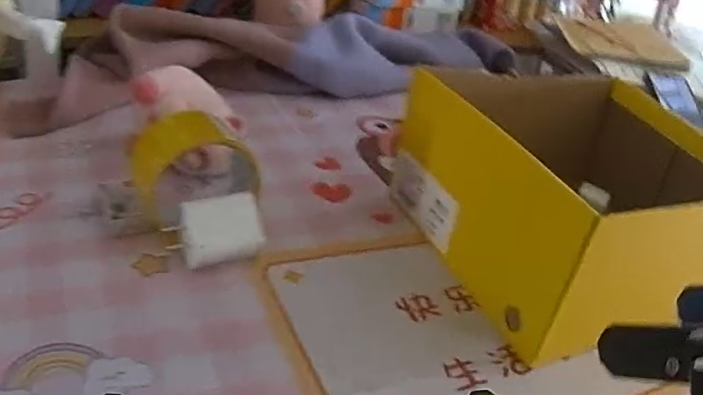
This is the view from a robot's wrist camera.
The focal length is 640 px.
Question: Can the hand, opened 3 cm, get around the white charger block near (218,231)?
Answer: No

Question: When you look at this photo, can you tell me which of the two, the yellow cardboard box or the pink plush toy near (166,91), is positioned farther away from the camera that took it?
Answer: The pink plush toy

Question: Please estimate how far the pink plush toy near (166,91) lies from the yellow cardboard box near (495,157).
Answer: ~26.4 cm

